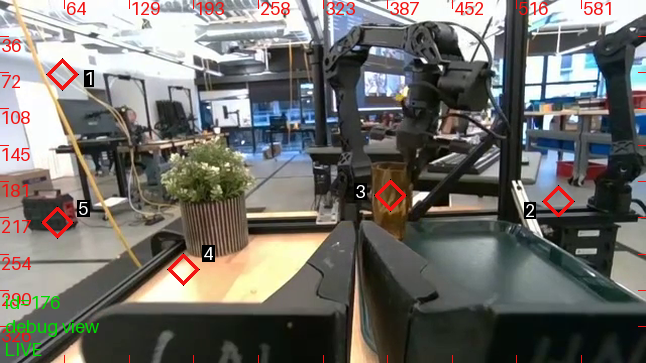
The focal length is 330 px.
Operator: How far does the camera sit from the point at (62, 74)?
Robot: ~464 cm.
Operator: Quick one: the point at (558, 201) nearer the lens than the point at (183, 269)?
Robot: No.
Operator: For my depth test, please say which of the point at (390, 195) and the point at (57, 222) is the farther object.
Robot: The point at (57, 222).
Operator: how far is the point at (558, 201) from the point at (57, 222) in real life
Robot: ~525 cm.
